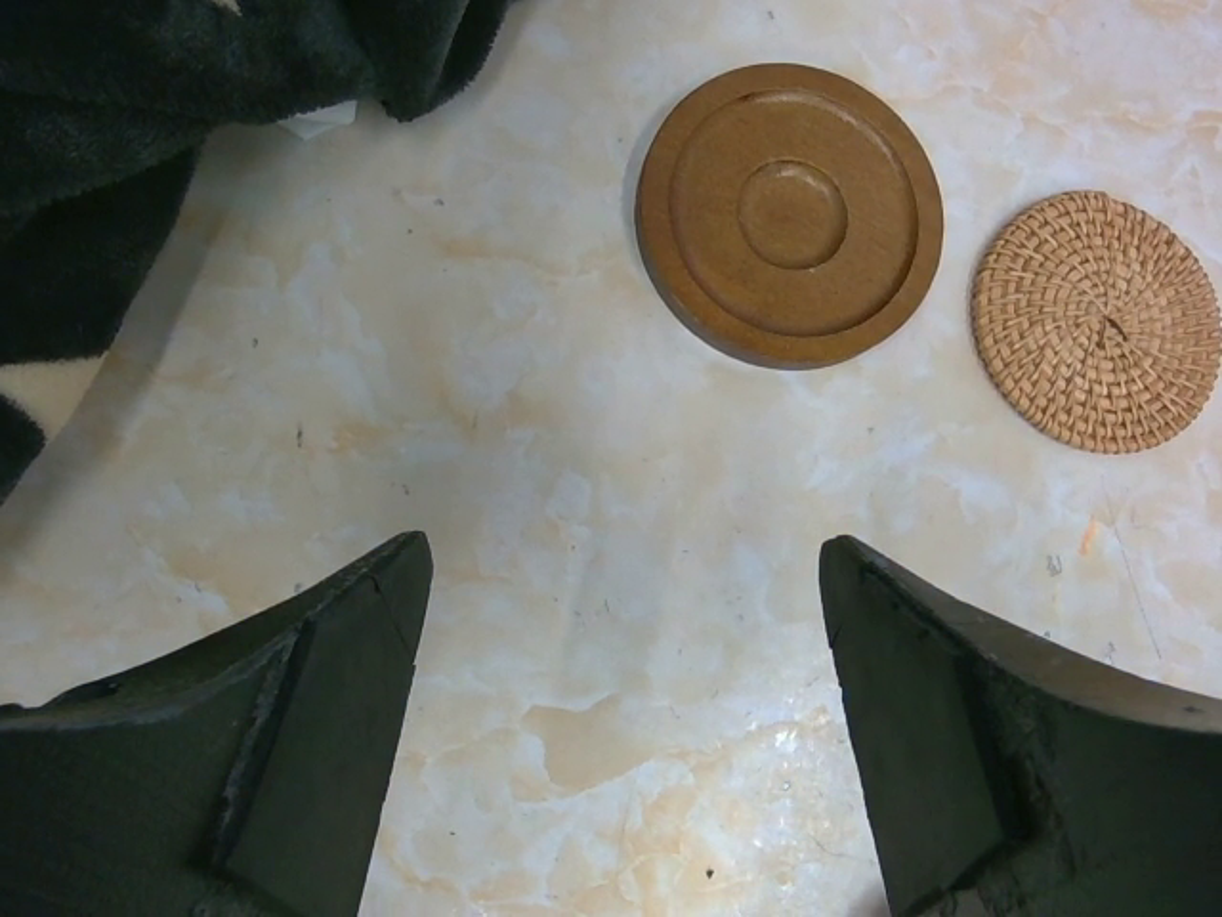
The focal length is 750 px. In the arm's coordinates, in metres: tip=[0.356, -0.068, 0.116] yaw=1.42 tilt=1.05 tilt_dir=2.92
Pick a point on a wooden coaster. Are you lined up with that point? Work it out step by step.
Wooden coaster: pixel (791, 201)
Spot straight below the gripper: (591, 571)
Gap right in the picture ~ 0.068 m
Gap up in the picture ~ 0.129 m
Picture right, in the arm's axes = (cos(yaw), sin(yaw)) = (cos(1.42), sin(1.42)) = (0.150, 0.989)
Picture up, in the arm's axes = (-sin(yaw), cos(yaw)) = (-0.989, 0.150)
Move = gap right * picture right + gap up * picture up = 0.068 * (0.150, 0.989) + 0.129 * (-0.989, 0.150) = (-0.117, 0.087) m
Target = tip + move = (0.356, -0.068) + (-0.117, 0.087) = (0.239, 0.019) m
Length of the move = sqrt((-0.117)**2 + 0.087**2) = 0.146 m
Lined up (within 0.02 m)? 0.146 >= 0.02, so no
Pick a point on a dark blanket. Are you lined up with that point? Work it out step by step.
Dark blanket: pixel (117, 90)
Spot straight below the gripper: (591, 571)
Gap right in the picture ~ -0.103 m
Gap up in the picture ~ 0.090 m
Picture right, in the arm's axes = (cos(yaw), sin(yaw)) = (cos(1.42), sin(1.42)) = (0.150, 0.989)
Picture up, in the arm's axes = (-sin(yaw), cos(yaw)) = (-0.989, 0.150)
Move = gap right * picture right + gap up * picture up = -0.103 * (0.150, 0.989) + 0.090 * (-0.989, 0.150) = (-0.104, -0.088) m
Target = tip + move = (0.356, -0.068) + (-0.104, -0.088) = (0.252, -0.156) m
Length of the move = sqrt((-0.104)**2 + (-0.088)**2) = 0.136 m
Lined up (within 0.02 m)? 0.136 >= 0.02, so no
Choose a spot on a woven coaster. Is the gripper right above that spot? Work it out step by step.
Woven coaster: pixel (1096, 329)
Spot straight below the gripper: (591, 571)
Gap right in the picture ~ 0.185 m
Gap up in the picture ~ 0.088 m
Picture right, in the arm's axes = (cos(yaw), sin(yaw)) = (cos(1.42), sin(1.42)) = (0.150, 0.989)
Picture up, in the arm's axes = (-sin(yaw), cos(yaw)) = (-0.989, 0.150)
Move = gap right * picture right + gap up * picture up = 0.185 * (0.150, 0.989) + 0.088 * (-0.989, 0.150) = (-0.059, 0.196) m
Target = tip + move = (0.356, -0.068) + (-0.059, 0.196) = (0.297, 0.128) m
Length of the move = sqrt((-0.059)**2 + 0.196**2) = 0.205 m
Lined up (within 0.02 m)? 0.205 >= 0.02, so no
